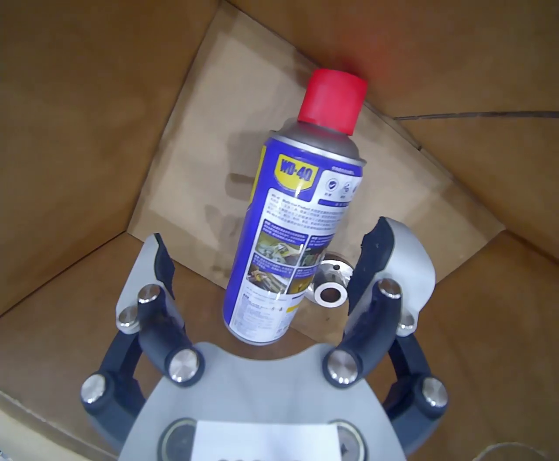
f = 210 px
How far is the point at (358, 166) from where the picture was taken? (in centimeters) 11.3
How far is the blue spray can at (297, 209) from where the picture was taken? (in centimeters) 11.5
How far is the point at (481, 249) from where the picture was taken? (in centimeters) 17.8
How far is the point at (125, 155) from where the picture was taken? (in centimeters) 14.4
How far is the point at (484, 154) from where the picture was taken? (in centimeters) 9.3
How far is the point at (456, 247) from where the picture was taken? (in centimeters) 18.1
